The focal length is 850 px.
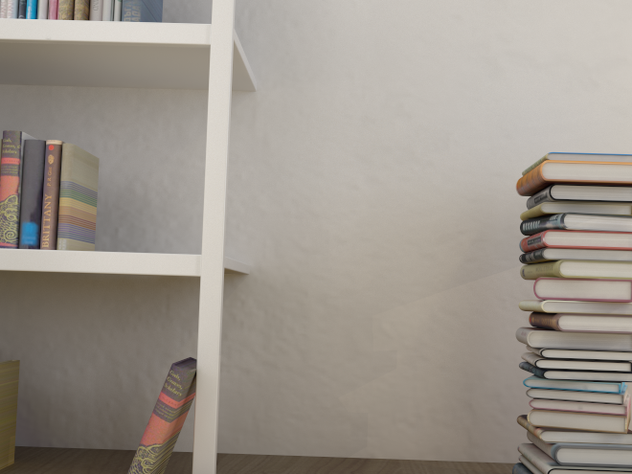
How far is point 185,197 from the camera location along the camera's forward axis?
84.7 inches

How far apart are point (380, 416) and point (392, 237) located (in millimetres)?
444

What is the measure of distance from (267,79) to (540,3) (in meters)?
0.72

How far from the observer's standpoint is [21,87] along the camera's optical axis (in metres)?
2.19

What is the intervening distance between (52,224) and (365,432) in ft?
2.95

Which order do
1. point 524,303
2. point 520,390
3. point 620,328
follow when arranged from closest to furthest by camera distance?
point 620,328 → point 524,303 → point 520,390

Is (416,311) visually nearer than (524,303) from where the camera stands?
No

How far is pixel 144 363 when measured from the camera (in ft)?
6.96

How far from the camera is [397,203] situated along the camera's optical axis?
2129 millimetres

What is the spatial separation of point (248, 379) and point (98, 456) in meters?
0.39

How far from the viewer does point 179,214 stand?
215 cm

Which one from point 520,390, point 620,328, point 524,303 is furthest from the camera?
point 520,390

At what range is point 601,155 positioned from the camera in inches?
66.3

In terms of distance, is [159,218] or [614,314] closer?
[614,314]

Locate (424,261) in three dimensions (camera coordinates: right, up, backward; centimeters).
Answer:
(27, -6, -212)

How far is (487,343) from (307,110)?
0.74 meters

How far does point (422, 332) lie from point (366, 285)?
0.60 ft

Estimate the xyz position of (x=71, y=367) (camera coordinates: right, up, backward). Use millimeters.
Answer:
(-609, -324, -2129)

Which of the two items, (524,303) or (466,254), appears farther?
(466,254)

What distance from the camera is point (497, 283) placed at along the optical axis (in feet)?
6.91

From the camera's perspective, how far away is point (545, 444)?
1.70 m

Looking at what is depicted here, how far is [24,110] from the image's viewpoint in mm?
2181

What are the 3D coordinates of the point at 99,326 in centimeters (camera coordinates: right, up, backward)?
(-54, -22, -213)
